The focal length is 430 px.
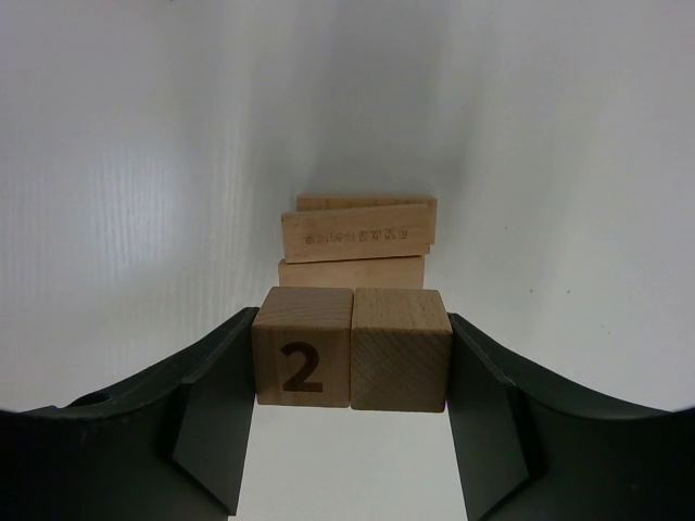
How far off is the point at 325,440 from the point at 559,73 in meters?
0.26

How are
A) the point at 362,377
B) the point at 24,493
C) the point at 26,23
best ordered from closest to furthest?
1. the point at 24,493
2. the point at 362,377
3. the point at 26,23

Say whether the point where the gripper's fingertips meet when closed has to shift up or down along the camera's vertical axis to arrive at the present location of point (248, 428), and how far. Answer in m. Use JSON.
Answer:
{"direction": "down", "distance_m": 0.029}

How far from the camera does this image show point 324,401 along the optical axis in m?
0.14

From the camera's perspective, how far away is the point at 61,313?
25.3 cm

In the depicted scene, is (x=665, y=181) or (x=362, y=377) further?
(x=665, y=181)

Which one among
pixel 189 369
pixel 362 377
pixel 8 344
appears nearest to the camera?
pixel 189 369

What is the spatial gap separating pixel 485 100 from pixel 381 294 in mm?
136

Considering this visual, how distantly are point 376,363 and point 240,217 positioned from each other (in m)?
0.14

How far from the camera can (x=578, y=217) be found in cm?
24.2

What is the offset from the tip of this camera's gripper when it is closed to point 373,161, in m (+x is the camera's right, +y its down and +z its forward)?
(0.012, -0.078, 0.084)

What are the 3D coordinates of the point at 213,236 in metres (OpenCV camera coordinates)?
(-0.081, -0.017, 0.242)

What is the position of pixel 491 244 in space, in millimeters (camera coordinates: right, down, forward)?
(78, -12, 245)

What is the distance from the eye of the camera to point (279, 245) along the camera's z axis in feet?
0.80

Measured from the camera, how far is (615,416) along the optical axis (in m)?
0.06

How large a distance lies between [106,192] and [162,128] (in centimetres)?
4.9

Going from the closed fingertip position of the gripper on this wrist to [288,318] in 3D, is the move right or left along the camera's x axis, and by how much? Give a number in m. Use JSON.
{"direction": "left", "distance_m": 0.018}

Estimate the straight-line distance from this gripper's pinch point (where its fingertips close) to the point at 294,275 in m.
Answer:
0.09

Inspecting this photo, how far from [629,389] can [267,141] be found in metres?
0.27

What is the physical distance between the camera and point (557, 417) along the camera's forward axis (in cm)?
6.4

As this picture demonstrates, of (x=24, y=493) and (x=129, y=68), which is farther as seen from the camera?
(x=129, y=68)

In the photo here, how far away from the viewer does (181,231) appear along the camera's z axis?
24.2cm

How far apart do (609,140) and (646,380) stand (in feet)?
0.51

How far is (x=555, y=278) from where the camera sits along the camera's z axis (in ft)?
0.82

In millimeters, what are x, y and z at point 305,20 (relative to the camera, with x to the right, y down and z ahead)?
(-25, -124, 214)

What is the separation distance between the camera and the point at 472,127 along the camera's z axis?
0.23m
